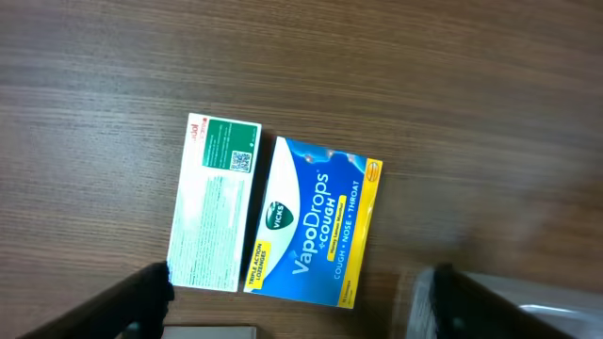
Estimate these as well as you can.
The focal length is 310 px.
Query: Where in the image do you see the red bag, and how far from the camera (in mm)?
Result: Red bag not found
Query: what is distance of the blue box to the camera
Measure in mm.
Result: 217 mm
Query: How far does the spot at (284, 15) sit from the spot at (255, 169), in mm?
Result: 128 mm
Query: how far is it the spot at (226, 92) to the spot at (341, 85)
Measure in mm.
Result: 94 mm
